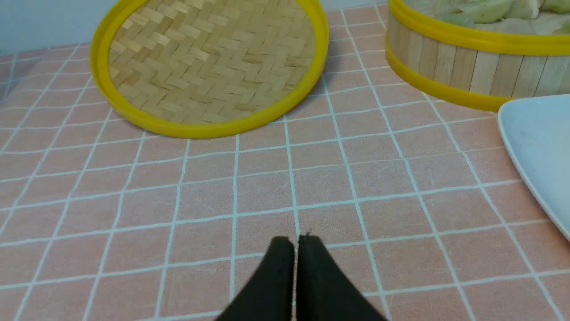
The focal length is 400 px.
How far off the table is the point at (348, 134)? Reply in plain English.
It's 0 mm up.

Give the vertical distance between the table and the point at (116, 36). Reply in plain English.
It's 51 mm up.

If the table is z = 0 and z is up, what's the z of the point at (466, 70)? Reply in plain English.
It's 37 mm up.

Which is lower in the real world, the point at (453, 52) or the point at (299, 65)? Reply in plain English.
The point at (299, 65) is lower.

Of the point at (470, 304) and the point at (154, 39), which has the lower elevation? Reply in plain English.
The point at (470, 304) is lower.

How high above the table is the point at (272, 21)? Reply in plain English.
Its height is 40 mm.

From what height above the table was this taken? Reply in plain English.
It's 237 mm up.

